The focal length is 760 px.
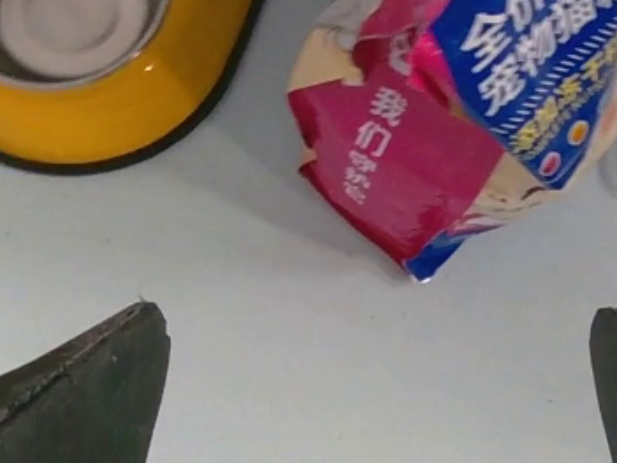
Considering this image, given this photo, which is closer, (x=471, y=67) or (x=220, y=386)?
(x=471, y=67)

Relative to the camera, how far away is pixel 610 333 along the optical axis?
5.17 inches

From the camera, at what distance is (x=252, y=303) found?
0.472m

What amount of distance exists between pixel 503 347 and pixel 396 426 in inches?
3.28

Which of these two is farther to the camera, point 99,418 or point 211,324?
point 211,324

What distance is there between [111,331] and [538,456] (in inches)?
15.14

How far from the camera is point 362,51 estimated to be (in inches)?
10.11

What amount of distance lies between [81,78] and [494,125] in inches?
10.68

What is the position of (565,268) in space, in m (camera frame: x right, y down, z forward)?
(0.167, 0.024, 0.475)

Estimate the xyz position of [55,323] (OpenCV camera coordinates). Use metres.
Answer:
(-0.151, 0.055, 0.470)

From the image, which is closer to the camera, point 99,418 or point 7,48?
point 99,418

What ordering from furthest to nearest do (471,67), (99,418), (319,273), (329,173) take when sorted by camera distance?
(319,273) > (329,173) > (471,67) > (99,418)

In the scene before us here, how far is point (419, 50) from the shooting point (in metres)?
0.244

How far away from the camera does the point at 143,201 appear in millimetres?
486

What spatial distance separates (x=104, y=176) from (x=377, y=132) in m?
0.205

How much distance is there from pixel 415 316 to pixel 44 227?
23.5 centimetres

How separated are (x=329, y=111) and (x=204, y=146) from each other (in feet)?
0.468

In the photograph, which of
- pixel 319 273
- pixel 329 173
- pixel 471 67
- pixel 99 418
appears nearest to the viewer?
pixel 99 418

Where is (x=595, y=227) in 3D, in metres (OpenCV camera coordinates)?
(0.189, -0.002, 0.481)

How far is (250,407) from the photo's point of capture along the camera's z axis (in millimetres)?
459

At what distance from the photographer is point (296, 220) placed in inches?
19.01

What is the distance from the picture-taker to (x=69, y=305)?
1.550ft

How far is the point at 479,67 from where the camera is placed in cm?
26.2
